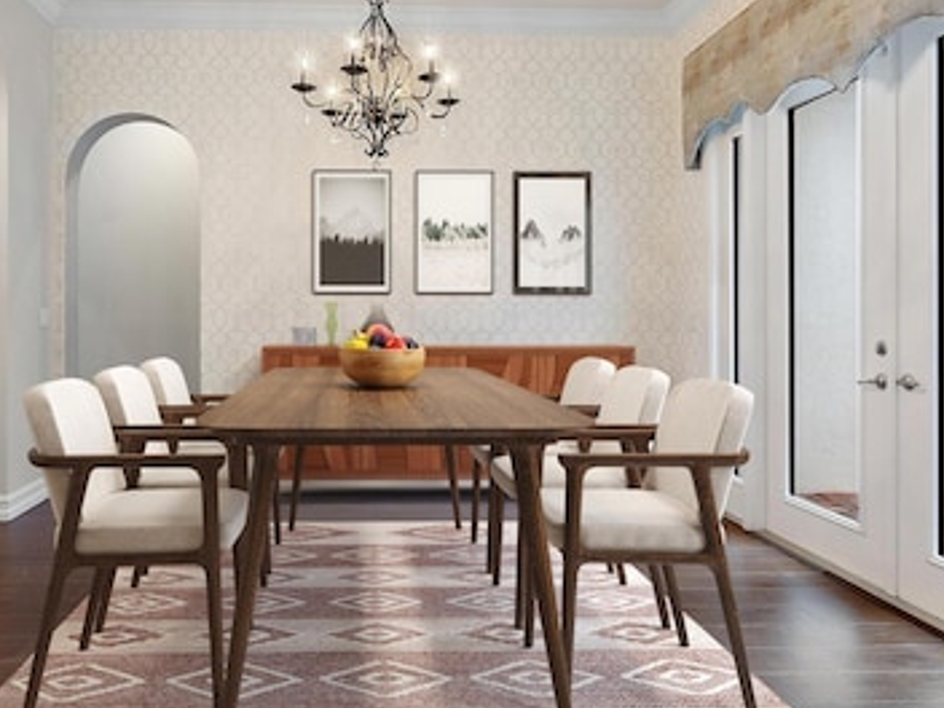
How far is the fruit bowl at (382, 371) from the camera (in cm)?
327.3
